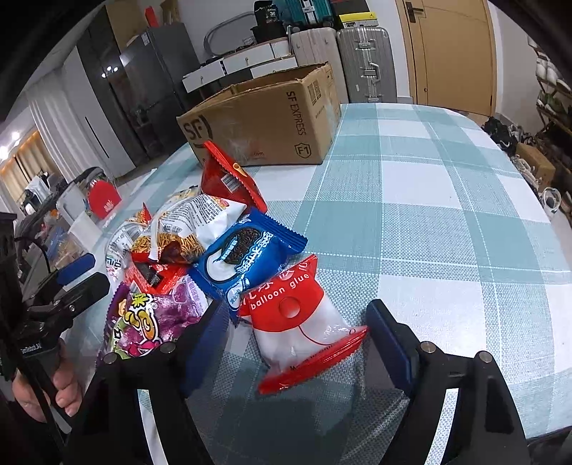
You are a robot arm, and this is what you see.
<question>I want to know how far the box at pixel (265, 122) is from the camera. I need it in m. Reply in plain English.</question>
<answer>Relative to the camera, the box at pixel (265, 122) sits at a depth of 0.235 meters.</answer>
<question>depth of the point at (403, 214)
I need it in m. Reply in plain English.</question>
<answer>Looking through the camera, the point at (403, 214) is about 0.183 meters away.</answer>
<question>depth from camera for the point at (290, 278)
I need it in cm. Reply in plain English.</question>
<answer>The distance between the lens and the point at (290, 278) is 13.8 centimeters.</answer>
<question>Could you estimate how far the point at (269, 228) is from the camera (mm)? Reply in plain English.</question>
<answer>The point at (269, 228) appears at a camera distance of 174 millimeters.</answer>
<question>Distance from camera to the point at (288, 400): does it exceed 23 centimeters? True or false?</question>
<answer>false</answer>
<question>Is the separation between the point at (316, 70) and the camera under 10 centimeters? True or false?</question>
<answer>false</answer>
